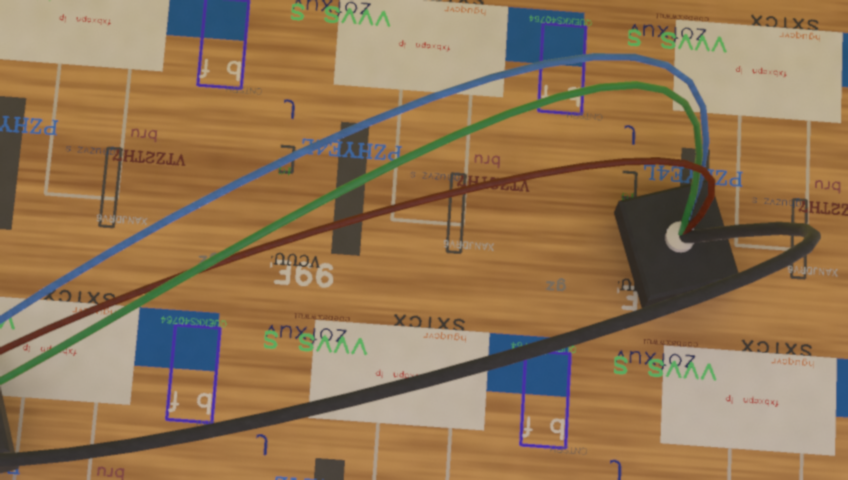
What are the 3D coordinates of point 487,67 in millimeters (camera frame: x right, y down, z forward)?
(36, -98, 1458)

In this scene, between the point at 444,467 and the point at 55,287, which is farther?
the point at 444,467

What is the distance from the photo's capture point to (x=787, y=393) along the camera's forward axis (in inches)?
55.63

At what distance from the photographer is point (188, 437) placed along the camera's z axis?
1.221 metres

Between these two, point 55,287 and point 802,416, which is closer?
point 55,287

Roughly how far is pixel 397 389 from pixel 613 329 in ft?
0.342

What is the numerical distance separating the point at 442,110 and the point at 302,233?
8.39 inches

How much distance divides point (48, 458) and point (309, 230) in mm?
168

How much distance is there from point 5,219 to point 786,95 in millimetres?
444

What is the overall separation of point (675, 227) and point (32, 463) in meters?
0.379

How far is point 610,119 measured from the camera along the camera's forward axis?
1.453 meters

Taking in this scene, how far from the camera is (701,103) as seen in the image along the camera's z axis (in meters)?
1.323

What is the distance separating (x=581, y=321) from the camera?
1.419 m

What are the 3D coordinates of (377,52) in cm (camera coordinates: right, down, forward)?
(-2.6, -10.6, 145.7)

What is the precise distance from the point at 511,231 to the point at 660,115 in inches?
4.33

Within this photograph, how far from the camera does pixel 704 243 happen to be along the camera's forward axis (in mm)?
1407

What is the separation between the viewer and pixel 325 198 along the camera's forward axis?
113.3 centimetres

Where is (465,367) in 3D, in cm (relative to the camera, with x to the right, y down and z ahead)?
(1.9, 5.9, 119.6)

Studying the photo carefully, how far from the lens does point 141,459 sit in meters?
1.385

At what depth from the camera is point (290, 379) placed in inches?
55.17
